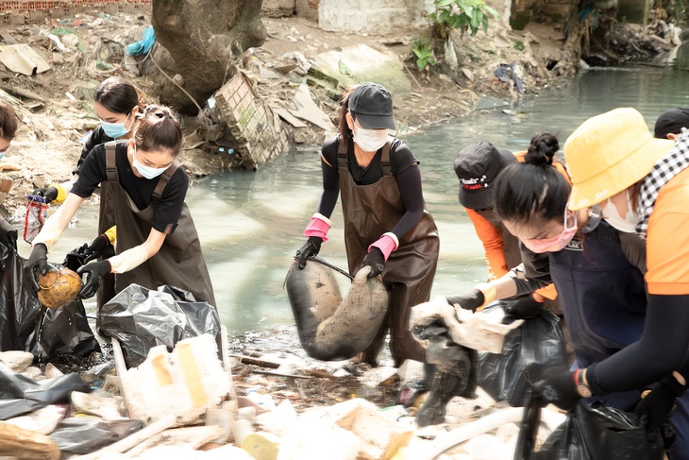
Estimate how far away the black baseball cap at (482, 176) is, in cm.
385.5
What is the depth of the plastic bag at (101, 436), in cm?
323.6
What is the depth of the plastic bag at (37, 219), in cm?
482.4
